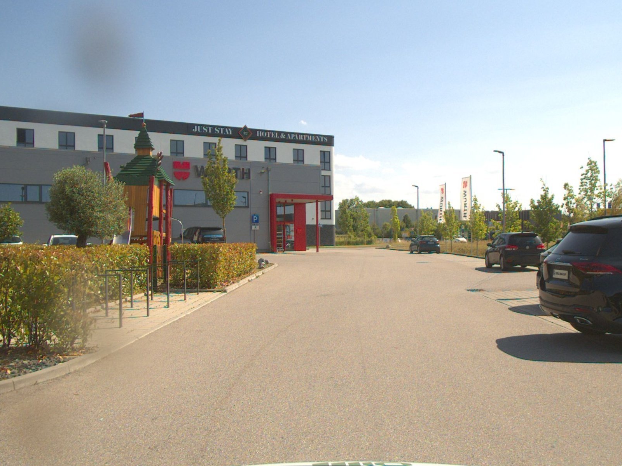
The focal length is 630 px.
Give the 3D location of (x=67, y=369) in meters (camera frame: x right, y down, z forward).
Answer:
(-2.50, 1.34, 6.55)

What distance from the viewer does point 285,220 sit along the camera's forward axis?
5384cm

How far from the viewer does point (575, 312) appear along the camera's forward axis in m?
8.22

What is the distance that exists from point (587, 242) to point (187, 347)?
5562 millimetres

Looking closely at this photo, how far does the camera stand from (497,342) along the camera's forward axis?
8.69 m

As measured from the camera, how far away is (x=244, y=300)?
560 inches

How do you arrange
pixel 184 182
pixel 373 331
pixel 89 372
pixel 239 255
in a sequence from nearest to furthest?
1. pixel 89 372
2. pixel 373 331
3. pixel 239 255
4. pixel 184 182

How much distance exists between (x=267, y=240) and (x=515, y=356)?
4136 centimetres

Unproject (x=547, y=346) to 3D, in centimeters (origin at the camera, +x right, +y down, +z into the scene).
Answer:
(315, 145, 830)

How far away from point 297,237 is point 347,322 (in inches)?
1727

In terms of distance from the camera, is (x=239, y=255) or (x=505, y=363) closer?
(x=505, y=363)

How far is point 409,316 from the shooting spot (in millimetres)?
11462

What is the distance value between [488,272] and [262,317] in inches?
567

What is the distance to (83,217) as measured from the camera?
1461 centimetres

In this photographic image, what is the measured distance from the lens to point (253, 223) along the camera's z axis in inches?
1878

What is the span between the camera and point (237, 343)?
8.51m

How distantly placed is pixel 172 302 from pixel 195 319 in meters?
2.65

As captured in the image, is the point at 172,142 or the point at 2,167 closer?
the point at 2,167

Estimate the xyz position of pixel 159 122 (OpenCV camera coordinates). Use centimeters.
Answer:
(-1791, -1245, 7462)

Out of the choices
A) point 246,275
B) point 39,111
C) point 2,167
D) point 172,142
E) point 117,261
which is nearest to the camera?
point 117,261

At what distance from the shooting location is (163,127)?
74.9 metres

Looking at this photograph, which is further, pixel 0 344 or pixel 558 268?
pixel 558 268

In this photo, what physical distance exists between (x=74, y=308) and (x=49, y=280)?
0.42 m
